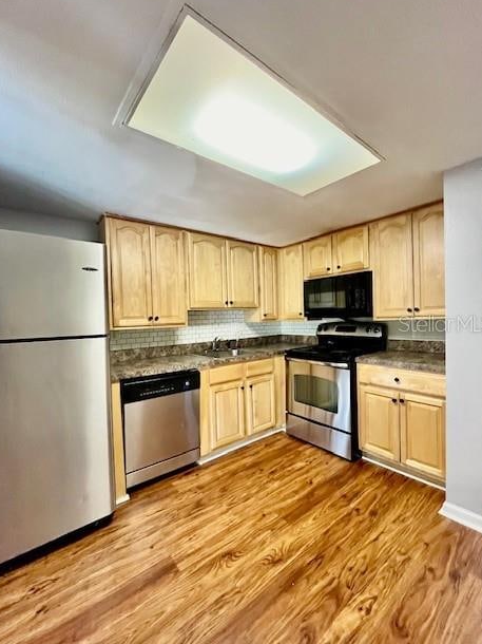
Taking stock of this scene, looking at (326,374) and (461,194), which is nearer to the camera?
(461,194)

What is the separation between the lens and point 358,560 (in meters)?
1.52

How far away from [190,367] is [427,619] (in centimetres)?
194

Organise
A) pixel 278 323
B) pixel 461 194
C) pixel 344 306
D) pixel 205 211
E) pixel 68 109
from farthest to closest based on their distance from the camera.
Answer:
pixel 278 323 > pixel 344 306 > pixel 205 211 > pixel 461 194 > pixel 68 109

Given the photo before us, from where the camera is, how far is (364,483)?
220 centimetres

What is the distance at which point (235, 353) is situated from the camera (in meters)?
3.15

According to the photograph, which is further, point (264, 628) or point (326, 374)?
point (326, 374)

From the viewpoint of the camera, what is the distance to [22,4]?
0.78 m

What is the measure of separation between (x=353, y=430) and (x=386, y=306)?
1148 mm

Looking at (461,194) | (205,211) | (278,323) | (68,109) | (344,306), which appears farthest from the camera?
(278,323)

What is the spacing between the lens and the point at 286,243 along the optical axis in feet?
11.2

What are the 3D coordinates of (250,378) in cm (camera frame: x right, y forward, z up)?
(10, 289, -57)

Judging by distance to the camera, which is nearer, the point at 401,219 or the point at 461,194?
the point at 461,194

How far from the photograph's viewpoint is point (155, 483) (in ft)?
7.59

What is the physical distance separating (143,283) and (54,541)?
183cm

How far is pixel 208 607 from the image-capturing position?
1.30 m

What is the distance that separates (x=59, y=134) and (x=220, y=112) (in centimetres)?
78

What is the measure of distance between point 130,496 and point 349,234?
298 centimetres

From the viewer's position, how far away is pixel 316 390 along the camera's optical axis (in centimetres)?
281

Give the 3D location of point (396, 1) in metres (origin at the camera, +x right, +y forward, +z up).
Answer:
(0.43, 0.78, 0.88)

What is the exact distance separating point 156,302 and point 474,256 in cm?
233

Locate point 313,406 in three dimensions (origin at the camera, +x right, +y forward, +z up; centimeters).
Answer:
(73, 284, -85)

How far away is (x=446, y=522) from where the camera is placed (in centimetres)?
176
